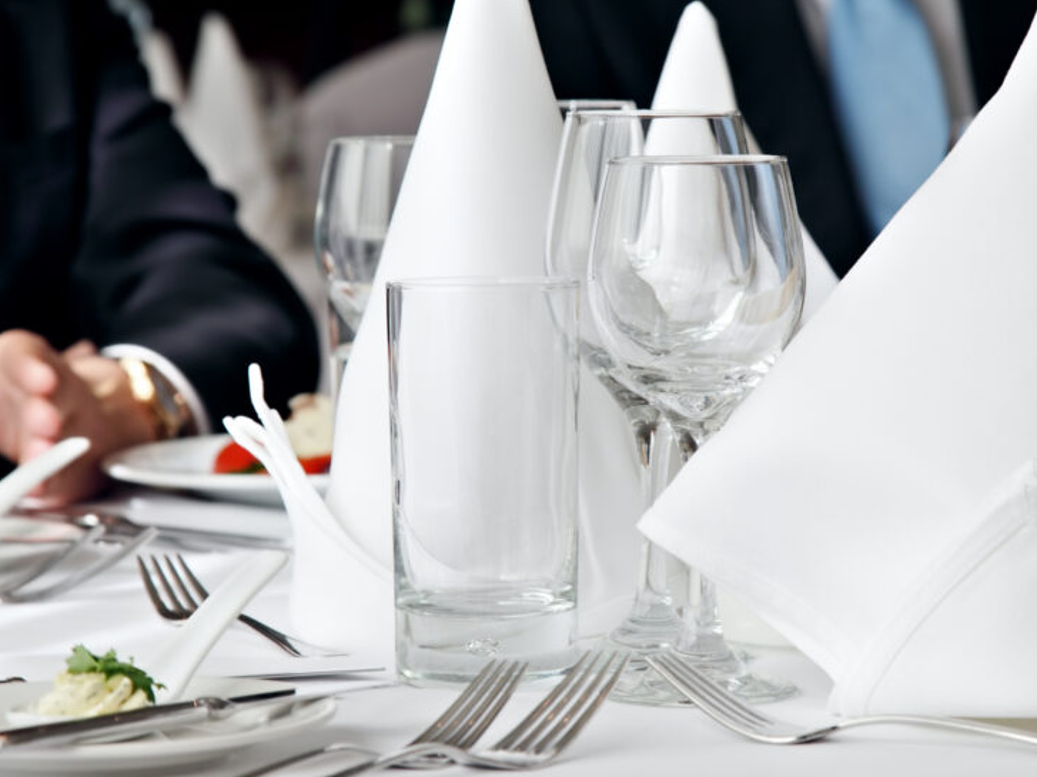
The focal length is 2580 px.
In camera coordinates, the silver knife near (124, 722) has a depth of 85.6 cm.
Measured point to point, the spot at (464, 633) and the silver fork near (793, 733) are 14.0 cm apart.
The distance from the camera to the wine glass near (695, 322) is 95.4 cm.
Between the white plate near (84, 759) and the white cloth napkin near (716, 90), the one more in the foreground is the white plate.
The depth of the spot at (614, 502) minus the depth of the silver fork near (793, 733) comes out to 15.4 cm.
The camera sees the clear glass tumbler near (484, 474) at a depth of 96.8 cm.
The estimated depth of the spot at (840, 585) from the camera is 94.1 cm.
Measured in 3D, the distance from the clear glass tumbler near (484, 474) to the white plate near (84, 759) is 19.7 cm.
